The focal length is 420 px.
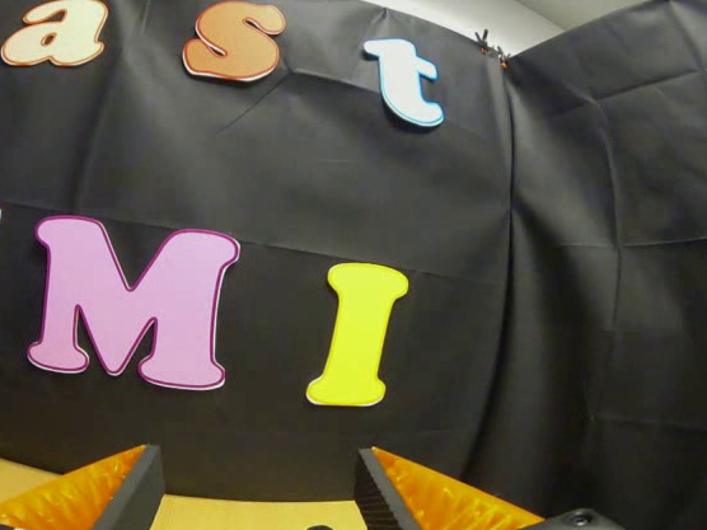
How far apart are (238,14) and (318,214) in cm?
55.3

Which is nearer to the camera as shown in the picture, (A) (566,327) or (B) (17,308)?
(B) (17,308)

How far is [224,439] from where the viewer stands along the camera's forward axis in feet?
2.102

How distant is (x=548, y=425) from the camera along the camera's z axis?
728 mm

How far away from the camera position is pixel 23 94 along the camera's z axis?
19.58 inches

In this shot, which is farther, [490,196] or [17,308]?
[490,196]

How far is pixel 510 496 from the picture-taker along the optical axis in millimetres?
718

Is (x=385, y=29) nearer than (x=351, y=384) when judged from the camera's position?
No

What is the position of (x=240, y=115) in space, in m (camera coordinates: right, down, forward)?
(-0.195, -0.317, 0.680)

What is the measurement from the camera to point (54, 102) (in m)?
0.526

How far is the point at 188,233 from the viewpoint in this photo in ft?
2.015

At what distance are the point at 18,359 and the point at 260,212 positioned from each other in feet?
1.716

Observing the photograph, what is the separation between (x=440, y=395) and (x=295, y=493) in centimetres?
37.7

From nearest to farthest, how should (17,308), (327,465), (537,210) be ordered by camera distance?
(17,308) < (327,465) < (537,210)

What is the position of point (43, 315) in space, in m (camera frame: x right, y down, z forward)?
(-0.496, 0.096, 0.513)

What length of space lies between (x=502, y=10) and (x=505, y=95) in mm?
704

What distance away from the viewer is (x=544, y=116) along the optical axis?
0.948 metres

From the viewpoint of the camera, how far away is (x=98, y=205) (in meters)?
0.558

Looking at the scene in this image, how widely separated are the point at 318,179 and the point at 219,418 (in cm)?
51.9

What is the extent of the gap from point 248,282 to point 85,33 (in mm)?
672

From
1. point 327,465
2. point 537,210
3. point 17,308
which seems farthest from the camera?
point 537,210

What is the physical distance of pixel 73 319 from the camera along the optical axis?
0.533 meters

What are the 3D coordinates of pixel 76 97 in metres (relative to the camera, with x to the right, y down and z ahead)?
(-0.476, -0.356, 0.546)
